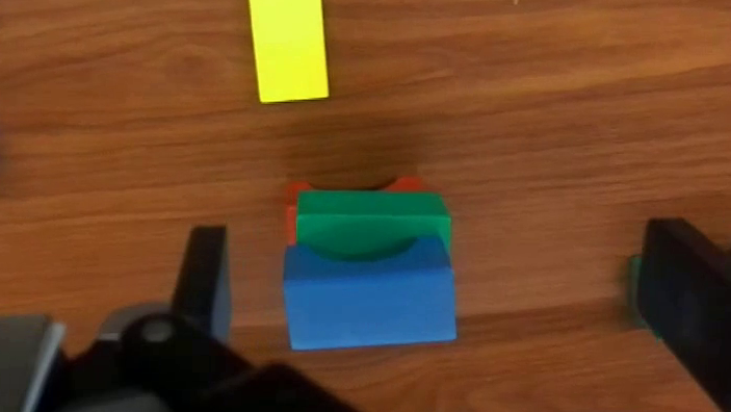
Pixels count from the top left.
Camera-to-green block seen at 371,213 range?
About 299 millimetres
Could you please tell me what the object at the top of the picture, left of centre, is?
A yellow rectangular block
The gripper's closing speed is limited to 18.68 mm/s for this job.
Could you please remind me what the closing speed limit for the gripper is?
The gripper's closing speed limit is 18.68 mm/s.
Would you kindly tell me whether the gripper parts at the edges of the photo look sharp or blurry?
The gripper parts at the edges look somewhat blurry.
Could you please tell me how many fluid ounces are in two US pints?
There are 32 US fluid ounces in two US pints.
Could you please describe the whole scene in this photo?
The camera looks down at a brown wood-grain surface with blue, green and red blocks grouped together near the middle. A yellow block lies apart from them at the top, and a bit of something green shows at the right. Dark gripper parts come into view at the lower left and right edges.
